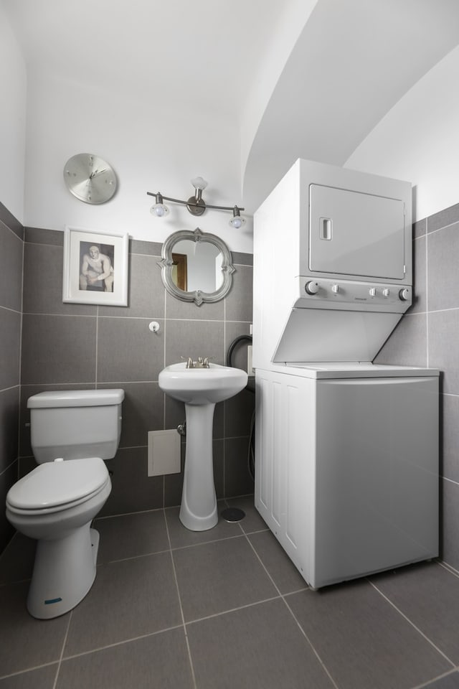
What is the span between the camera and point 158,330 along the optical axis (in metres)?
1.89

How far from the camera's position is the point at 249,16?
1419 mm

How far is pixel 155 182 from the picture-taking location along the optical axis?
1909 mm

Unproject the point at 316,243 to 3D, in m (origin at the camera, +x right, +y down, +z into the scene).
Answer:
(0.40, -0.46, 1.37)

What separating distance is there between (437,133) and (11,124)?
2.12m

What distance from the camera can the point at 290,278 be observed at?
1422mm

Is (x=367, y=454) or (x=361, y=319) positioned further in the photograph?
(x=361, y=319)

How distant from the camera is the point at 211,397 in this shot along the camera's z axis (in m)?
1.49

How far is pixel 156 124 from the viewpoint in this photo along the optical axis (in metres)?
1.91

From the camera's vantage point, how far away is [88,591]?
1231 mm

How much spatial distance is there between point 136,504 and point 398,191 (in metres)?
2.30

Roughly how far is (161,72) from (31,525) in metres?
2.31

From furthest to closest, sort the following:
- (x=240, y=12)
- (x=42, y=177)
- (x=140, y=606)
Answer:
(x=42, y=177), (x=240, y=12), (x=140, y=606)

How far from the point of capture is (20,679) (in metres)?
0.90

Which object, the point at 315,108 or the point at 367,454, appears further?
the point at 315,108

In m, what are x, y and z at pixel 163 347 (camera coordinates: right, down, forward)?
(-0.42, 0.02, 1.90)

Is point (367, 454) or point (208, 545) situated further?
point (208, 545)

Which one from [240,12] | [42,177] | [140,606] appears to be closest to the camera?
[140,606]

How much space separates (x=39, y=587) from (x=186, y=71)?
258 cm

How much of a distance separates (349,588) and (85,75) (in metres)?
2.95

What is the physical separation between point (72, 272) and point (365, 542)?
2.01 m

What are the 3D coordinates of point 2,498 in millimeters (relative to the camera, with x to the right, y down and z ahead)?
(-1096, 743, 1441)

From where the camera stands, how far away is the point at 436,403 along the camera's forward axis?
1.41 metres
